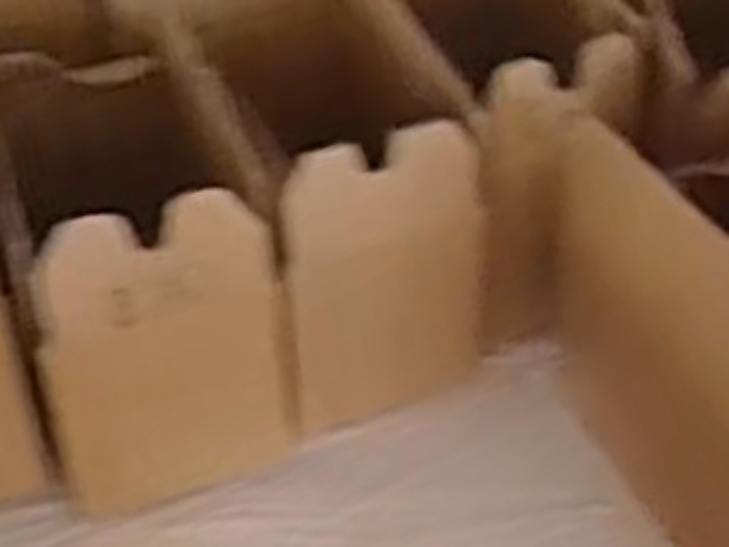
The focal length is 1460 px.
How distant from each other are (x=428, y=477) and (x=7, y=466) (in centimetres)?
19.2

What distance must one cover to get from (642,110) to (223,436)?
0.818 ft

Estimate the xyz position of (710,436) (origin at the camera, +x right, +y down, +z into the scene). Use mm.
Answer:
(136, 64, 572)

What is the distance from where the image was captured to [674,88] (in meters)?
0.675

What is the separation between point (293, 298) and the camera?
64.2cm

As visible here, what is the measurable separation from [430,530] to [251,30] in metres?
0.270

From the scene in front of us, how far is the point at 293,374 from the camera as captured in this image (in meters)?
0.671

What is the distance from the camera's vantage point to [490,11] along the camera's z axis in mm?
836

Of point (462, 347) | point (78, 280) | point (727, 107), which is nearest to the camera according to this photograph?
point (78, 280)

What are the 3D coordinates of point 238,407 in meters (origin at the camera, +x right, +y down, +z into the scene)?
(-0.056, 0.060, 0.668)

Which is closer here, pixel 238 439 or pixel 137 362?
pixel 137 362

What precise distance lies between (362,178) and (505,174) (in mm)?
94

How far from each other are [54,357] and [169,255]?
6.5cm

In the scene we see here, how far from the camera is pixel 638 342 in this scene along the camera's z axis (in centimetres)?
60.5

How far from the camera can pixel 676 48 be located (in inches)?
26.52

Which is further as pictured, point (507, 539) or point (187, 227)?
point (507, 539)

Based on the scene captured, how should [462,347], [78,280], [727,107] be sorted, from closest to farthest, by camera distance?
[78,280] → [727,107] → [462,347]

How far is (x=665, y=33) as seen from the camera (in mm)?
677

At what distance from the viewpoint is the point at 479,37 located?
0.831 metres

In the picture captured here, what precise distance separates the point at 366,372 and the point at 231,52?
188 mm

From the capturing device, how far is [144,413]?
64.4cm

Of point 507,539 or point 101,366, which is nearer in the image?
point 101,366

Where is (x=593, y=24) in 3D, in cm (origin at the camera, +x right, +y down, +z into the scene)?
(11.1, -12.0, 69.7)
